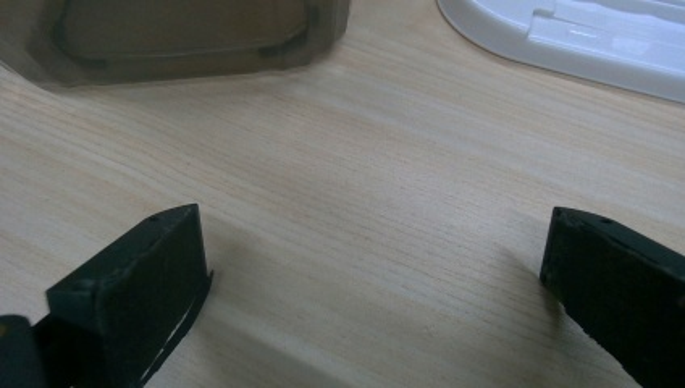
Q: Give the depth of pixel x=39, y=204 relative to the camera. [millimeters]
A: Approximately 109 mm.
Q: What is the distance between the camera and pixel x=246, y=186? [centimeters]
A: Maybe 11.1 cm.
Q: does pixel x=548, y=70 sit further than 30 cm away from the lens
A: no
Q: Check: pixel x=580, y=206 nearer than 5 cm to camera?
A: no
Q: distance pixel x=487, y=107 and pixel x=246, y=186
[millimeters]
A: 89 mm or so.
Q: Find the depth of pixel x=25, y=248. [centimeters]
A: 10.2 cm, roughly.
